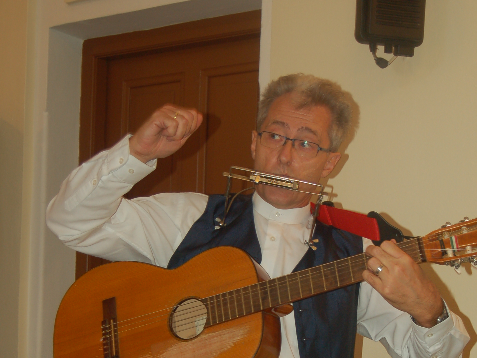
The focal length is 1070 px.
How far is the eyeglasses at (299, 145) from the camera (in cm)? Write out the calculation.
Edge pixels: (261, 131), (327, 152)
Actual size ~ 15.0 cm
Apparent size = sqrt((327 - 261)**2 + (152 - 131)**2) = 69 px
Depth = focal length * actual size / apparent size = 1070 * 15.0 / 69 = 232.6 cm
